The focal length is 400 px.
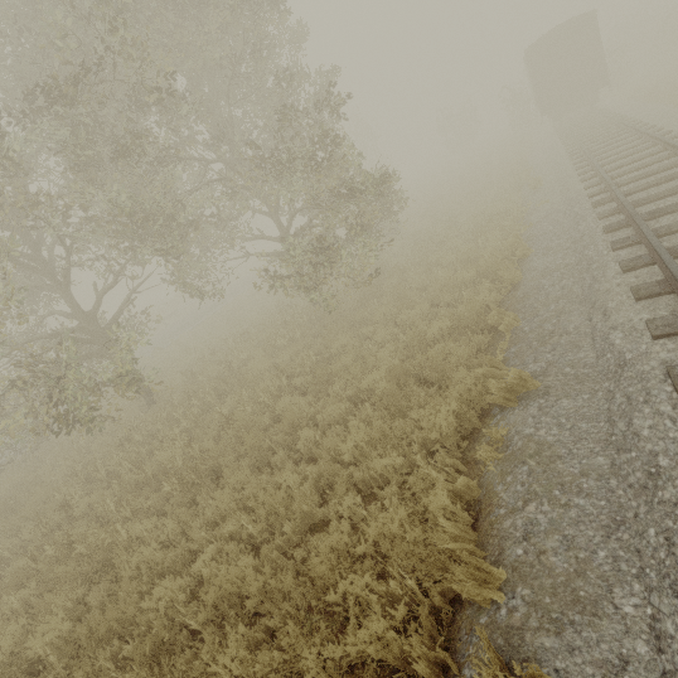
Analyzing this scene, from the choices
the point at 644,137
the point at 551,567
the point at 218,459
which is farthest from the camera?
the point at 644,137

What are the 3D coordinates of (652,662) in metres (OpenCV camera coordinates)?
(1.85, 1.92, 2.36)

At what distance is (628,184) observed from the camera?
9.99 meters

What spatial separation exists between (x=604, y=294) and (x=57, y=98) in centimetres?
1081

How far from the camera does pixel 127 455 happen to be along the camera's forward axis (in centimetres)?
951

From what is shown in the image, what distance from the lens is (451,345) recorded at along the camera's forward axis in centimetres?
742

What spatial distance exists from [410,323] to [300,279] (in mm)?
3617

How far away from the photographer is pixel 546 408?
4.64m

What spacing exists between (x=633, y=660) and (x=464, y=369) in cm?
416

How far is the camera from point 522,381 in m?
5.05

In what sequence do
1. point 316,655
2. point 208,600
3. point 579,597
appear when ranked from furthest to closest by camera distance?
point 208,600
point 316,655
point 579,597

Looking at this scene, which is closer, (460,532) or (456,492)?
(460,532)

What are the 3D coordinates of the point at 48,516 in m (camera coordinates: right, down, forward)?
(-6.69, 4.09, 8.94)

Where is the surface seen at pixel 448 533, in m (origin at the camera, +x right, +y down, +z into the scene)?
(1.07, 1.93, 3.93)

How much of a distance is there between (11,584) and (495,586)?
7.90 metres

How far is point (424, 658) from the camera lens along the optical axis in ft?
10.1

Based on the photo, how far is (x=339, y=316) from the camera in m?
12.4

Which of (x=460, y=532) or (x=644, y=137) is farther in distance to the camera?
(x=644, y=137)

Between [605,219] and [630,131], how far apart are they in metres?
9.70

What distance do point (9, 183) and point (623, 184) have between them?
544 inches

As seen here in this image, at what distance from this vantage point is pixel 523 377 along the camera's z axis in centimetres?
504

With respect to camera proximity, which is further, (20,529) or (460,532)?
(20,529)

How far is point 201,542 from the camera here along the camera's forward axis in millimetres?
5850
